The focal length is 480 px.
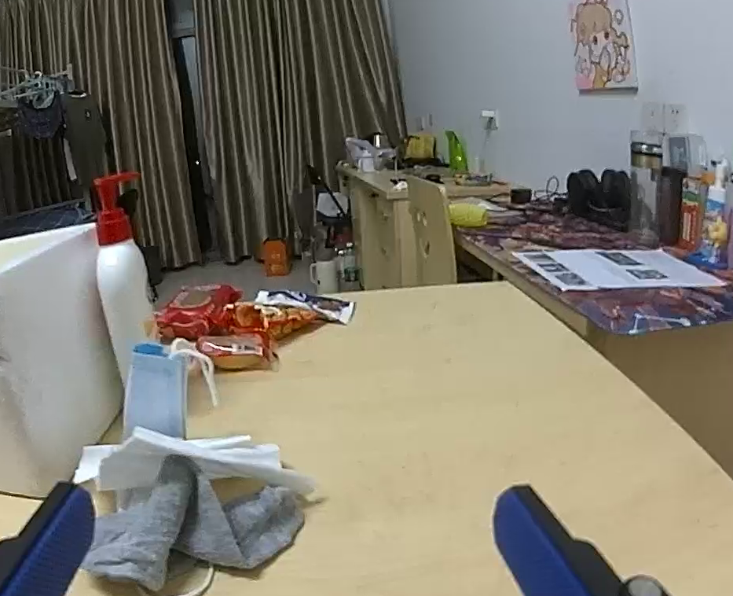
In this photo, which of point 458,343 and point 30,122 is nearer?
point 458,343

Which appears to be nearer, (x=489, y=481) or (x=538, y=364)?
(x=489, y=481)

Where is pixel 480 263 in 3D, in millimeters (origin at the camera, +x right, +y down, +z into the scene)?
(236, -73, 979)

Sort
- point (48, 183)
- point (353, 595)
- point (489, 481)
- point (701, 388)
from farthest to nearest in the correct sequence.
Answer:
point (48, 183), point (701, 388), point (489, 481), point (353, 595)

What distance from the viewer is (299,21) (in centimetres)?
328.3

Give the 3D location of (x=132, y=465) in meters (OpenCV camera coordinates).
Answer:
(-0.126, 0.090, 0.227)

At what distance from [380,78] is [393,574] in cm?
376.9

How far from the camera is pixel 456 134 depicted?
252.4cm

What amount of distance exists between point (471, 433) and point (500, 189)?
157.6 cm

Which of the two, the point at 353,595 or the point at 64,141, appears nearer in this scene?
the point at 353,595

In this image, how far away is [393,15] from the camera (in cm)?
330.7

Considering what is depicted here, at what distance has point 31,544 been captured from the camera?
67 millimetres

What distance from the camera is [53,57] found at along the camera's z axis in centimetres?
297.1

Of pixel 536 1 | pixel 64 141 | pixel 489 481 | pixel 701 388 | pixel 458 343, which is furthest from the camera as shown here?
pixel 64 141

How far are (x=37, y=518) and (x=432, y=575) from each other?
203 mm

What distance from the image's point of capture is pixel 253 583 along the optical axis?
21.3 centimetres

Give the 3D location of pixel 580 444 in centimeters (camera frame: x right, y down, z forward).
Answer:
(16.2, 10.2, 32.1)

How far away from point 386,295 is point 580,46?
120.2 cm

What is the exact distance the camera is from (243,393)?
0.41 m

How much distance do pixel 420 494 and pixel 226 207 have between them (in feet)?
11.78

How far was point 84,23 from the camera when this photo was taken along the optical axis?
2.94 metres

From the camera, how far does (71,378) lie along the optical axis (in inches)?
11.74

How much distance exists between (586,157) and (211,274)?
2835 millimetres
